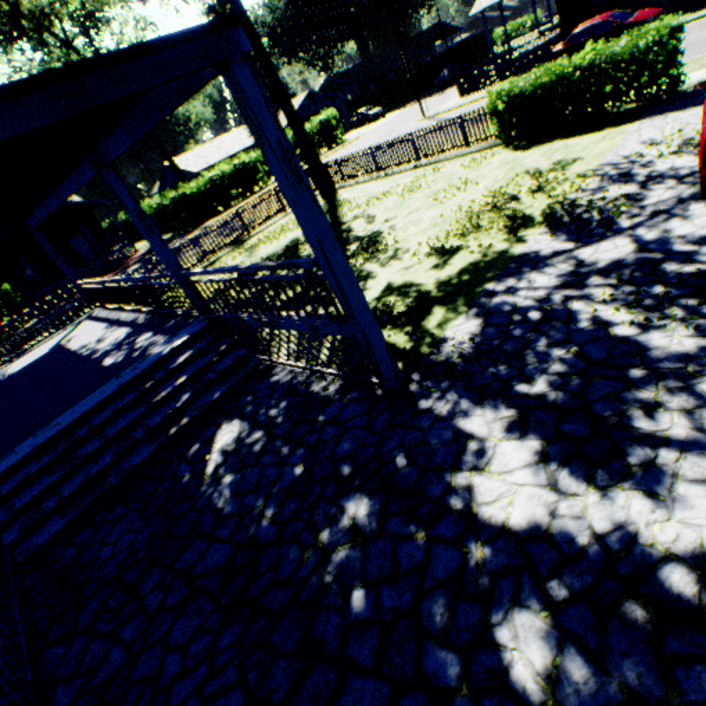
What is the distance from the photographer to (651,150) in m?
9.28

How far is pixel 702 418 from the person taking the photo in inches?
149

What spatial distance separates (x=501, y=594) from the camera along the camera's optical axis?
337cm

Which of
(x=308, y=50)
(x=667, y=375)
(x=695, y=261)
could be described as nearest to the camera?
(x=667, y=375)

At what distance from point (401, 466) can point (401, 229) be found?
8.85 m

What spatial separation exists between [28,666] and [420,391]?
5.31 m

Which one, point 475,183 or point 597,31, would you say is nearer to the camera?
point 475,183

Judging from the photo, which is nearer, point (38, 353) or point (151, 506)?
point (151, 506)

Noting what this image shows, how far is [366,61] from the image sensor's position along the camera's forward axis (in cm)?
6970

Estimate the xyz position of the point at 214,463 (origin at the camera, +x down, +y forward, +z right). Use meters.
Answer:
(1.66, 6.74, -2.04)

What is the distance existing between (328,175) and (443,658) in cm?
2093

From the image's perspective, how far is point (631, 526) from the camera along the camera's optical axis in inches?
131

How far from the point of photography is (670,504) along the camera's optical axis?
3.33 m

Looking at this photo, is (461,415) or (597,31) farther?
(597,31)

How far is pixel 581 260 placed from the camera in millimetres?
6872

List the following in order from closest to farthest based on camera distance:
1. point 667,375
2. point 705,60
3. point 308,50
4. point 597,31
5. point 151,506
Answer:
point 667,375
point 151,506
point 705,60
point 597,31
point 308,50

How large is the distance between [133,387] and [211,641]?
5279 mm

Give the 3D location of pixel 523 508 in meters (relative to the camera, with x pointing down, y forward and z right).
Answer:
(1.39, 3.88, 1.54)

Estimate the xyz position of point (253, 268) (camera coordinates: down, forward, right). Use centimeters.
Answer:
(-126, 673, -146)

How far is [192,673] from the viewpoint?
4056mm

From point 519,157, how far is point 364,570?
43.1ft

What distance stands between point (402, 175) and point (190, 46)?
51.8 feet

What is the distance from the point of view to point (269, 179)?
4042 centimetres
